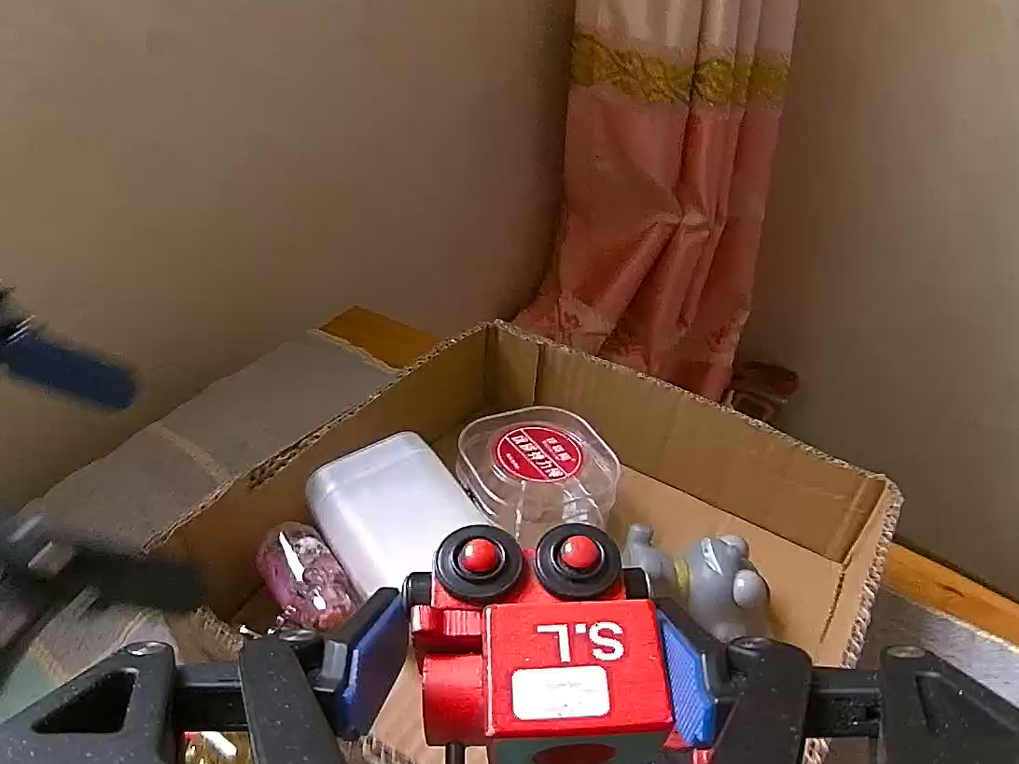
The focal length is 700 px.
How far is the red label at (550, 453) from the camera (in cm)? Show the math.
True span ≈ 4.3 cm
Opposite edges: (495, 453), (582, 453)
Span in pixels = 582 − 495 = 87 px
Distance from the camera = focal length × true span / span in pixels = 700 × 4.3 / 87 = 34.6 cm
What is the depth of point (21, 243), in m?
0.333
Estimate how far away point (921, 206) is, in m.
0.793
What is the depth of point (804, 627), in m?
0.320
